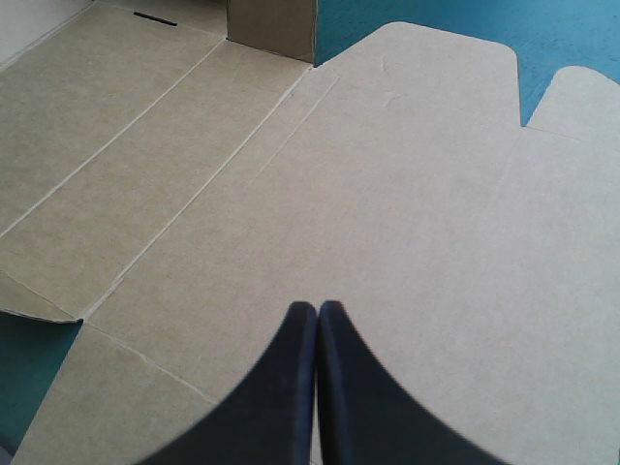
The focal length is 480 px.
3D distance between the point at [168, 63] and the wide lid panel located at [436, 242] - 0.300 m
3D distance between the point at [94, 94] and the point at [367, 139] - 0.247 m
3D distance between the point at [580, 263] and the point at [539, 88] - 0.164 m
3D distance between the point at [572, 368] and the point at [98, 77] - 0.435 m
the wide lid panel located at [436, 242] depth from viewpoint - 0.312 m
